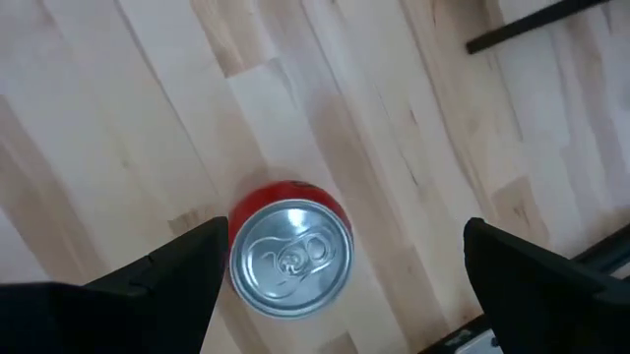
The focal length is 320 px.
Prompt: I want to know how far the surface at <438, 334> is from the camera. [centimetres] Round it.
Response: 29 centimetres

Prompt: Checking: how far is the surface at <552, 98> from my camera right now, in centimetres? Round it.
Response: 30 centimetres

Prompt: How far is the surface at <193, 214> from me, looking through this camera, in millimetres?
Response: 240 millimetres

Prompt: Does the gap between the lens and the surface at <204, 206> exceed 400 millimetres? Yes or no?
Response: No

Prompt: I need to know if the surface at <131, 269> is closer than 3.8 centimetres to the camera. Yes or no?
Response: No

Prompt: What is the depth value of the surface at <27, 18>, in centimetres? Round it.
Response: 21 centimetres

